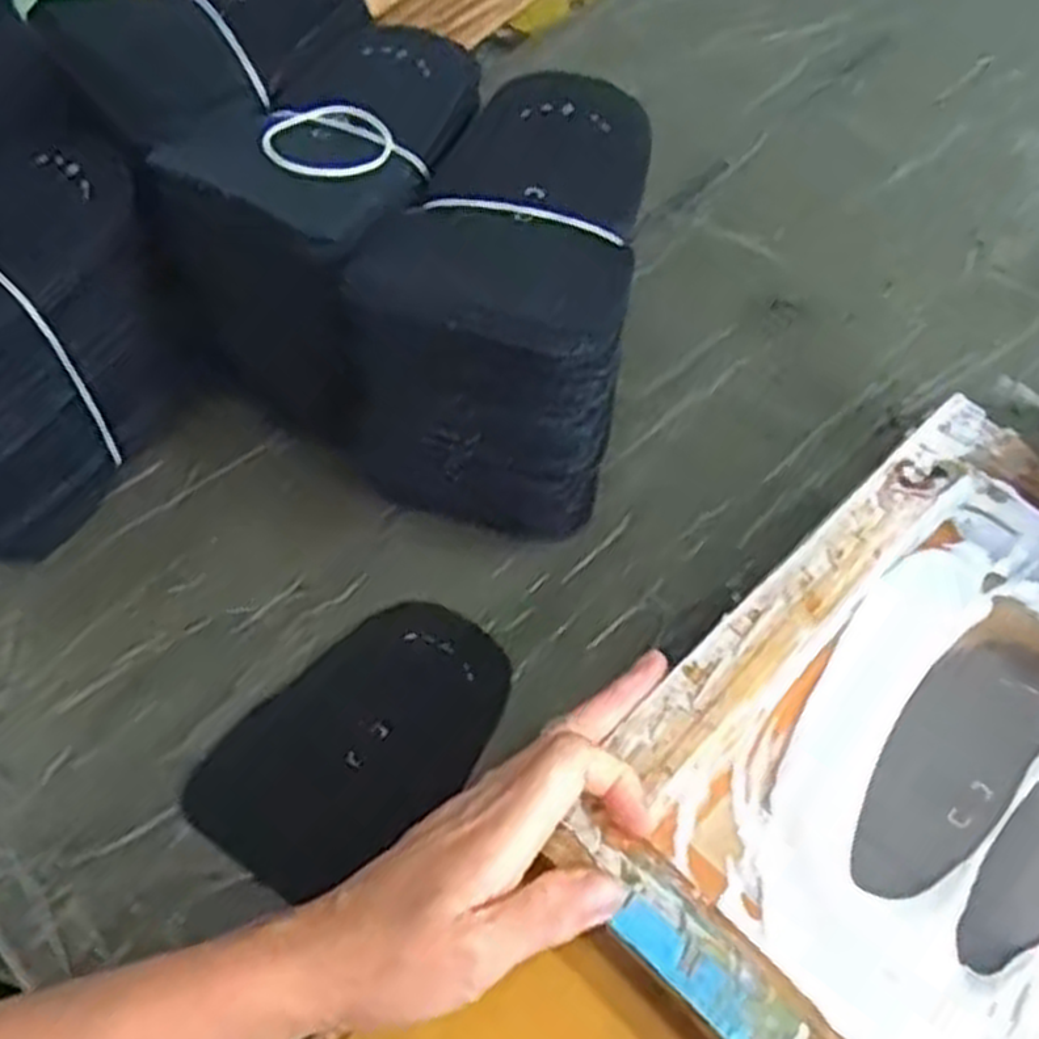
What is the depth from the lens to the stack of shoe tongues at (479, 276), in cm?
48.7
